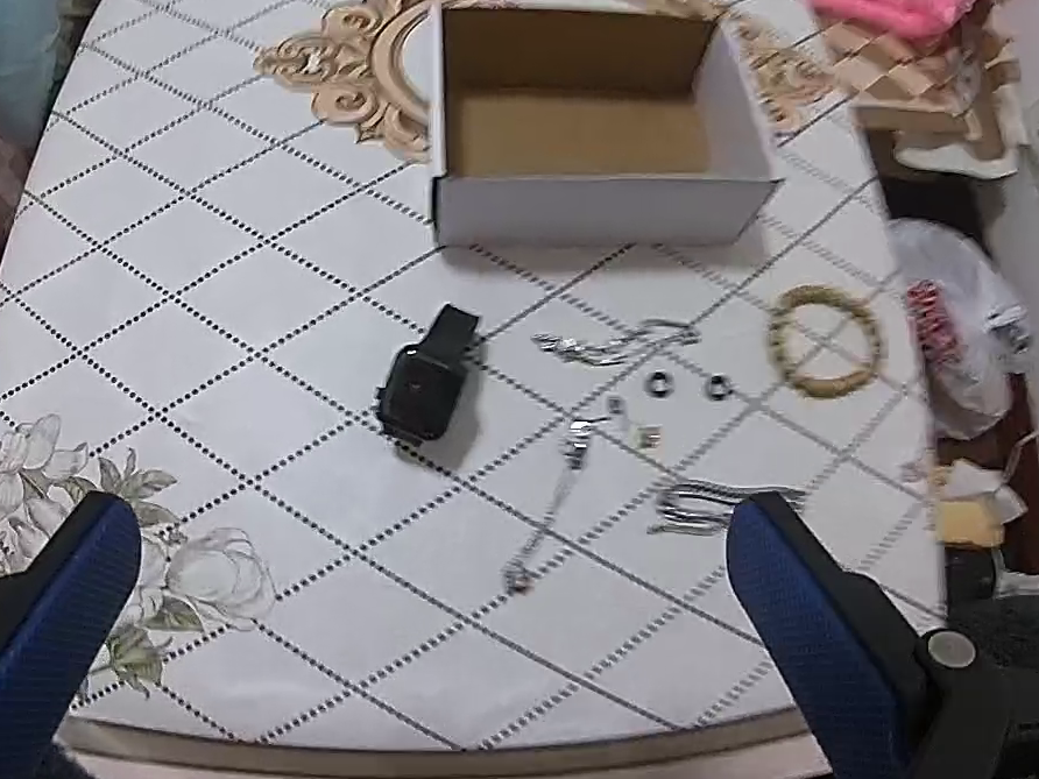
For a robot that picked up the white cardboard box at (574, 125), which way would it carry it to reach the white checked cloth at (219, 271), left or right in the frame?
left

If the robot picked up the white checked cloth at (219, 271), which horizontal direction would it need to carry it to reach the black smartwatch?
right

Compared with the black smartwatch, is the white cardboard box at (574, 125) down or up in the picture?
up

